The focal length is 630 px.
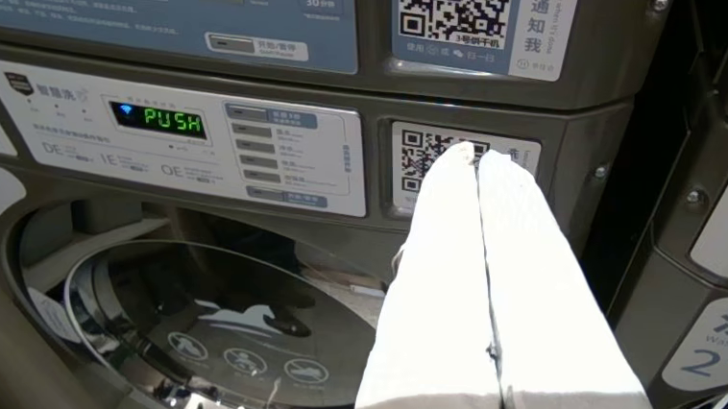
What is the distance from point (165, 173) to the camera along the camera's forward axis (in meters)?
0.496

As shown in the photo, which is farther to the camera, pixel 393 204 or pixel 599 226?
pixel 599 226

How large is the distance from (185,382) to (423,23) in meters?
0.662

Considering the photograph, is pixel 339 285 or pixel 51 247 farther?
pixel 51 247

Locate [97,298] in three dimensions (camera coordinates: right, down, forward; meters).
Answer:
(-0.311, 0.110, 0.769)

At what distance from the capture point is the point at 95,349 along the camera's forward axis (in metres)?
0.807

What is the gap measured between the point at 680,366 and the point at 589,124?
0.894 ft

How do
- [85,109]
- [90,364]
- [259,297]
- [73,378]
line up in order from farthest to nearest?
[73,378], [90,364], [259,297], [85,109]

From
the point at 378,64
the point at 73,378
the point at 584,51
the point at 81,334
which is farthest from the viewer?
the point at 73,378

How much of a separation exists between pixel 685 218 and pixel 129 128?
402mm

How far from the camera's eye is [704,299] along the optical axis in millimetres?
457

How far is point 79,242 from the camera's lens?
0.662 m

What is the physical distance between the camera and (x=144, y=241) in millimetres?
641

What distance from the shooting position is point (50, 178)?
54.5 centimetres

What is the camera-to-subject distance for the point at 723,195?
0.393m

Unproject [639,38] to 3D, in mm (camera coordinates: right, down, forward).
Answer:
(156, -94, 346)

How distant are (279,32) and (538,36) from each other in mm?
148

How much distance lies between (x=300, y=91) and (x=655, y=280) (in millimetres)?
314

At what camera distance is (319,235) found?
0.516 metres

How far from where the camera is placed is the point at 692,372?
0.526 m

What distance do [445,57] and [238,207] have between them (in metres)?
0.221

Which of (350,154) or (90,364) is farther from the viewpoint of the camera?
(90,364)

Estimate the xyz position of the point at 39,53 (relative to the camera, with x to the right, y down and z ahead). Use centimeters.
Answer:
(-21.2, -10.0, 43.6)
